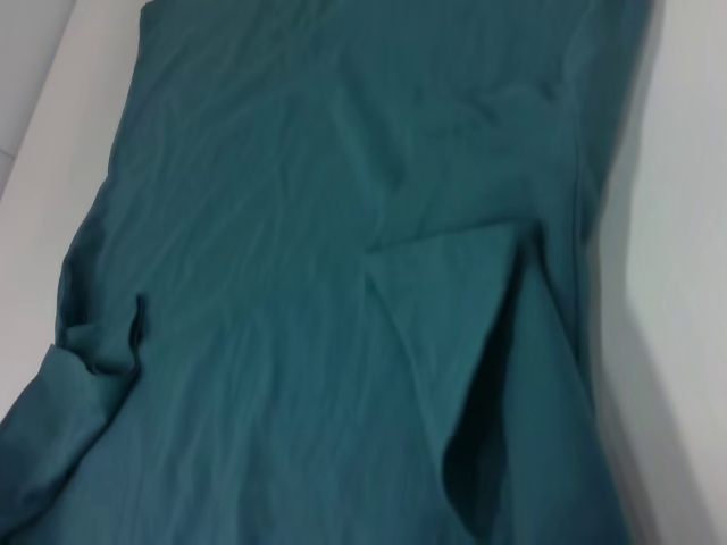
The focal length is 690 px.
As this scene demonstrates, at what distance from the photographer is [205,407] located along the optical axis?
391 millimetres

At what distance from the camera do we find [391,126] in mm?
373

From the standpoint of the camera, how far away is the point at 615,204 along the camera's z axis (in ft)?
0.877

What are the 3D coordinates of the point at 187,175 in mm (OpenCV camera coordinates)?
(-141, -78, 537)

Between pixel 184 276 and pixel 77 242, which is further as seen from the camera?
pixel 77 242

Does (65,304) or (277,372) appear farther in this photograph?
(65,304)

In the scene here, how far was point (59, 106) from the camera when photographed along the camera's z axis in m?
0.916

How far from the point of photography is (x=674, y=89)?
262mm

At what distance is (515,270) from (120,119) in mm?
547

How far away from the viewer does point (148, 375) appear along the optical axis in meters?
0.450

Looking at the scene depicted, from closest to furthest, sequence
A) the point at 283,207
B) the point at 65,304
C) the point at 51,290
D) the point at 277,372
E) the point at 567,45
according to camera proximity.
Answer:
the point at 567,45 < the point at 277,372 < the point at 283,207 < the point at 65,304 < the point at 51,290

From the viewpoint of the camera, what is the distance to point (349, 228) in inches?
14.39

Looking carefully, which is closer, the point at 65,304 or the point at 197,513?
the point at 197,513

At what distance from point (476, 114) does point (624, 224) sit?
0.098m

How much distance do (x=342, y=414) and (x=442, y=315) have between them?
71mm

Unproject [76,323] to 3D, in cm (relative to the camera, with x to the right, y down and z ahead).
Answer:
(-23.5, 3.8, 55.8)

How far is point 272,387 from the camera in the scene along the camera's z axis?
0.358 metres

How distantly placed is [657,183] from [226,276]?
0.266 metres

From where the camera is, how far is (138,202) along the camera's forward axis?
1.913 ft

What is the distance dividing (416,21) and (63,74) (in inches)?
29.24

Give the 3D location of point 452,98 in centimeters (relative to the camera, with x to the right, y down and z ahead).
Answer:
(4.1, -8.9, 34.5)

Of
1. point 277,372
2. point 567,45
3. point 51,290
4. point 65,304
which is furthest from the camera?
point 51,290

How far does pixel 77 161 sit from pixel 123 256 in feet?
0.850
